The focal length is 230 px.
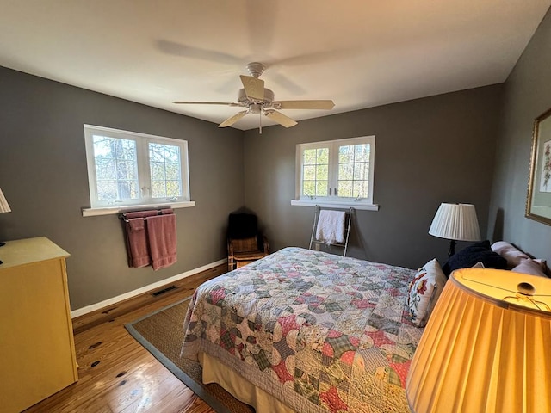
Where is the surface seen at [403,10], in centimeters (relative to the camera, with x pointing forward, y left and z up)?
(133, -73, 111)

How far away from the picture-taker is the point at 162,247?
3.02m

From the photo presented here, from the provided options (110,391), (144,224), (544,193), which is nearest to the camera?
(544,193)

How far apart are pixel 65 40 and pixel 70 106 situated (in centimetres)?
94

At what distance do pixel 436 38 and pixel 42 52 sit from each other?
9.18 feet

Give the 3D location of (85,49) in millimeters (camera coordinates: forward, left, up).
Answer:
(1688, 1369, 1133)

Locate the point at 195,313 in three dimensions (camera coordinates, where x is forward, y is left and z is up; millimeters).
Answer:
(1653, 569, -757)

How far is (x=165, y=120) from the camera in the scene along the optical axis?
3.09 metres

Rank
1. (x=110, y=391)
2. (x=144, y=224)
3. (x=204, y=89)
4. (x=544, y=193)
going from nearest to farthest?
(x=544, y=193)
(x=110, y=391)
(x=204, y=89)
(x=144, y=224)

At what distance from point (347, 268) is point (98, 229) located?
265 cm

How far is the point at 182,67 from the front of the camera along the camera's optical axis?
194 centimetres

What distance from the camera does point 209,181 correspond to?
12.1 ft

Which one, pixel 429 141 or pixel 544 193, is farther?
pixel 429 141

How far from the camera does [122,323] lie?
7.72 feet

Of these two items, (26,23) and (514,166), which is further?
(514,166)

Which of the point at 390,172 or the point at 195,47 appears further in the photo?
the point at 390,172

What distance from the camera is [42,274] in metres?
1.51

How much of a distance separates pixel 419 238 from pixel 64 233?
385 centimetres

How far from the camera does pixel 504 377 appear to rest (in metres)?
0.40

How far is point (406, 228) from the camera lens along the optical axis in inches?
113

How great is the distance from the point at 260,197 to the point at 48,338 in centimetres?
305

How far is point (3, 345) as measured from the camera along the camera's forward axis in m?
1.39

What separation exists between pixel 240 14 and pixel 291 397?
2111 mm
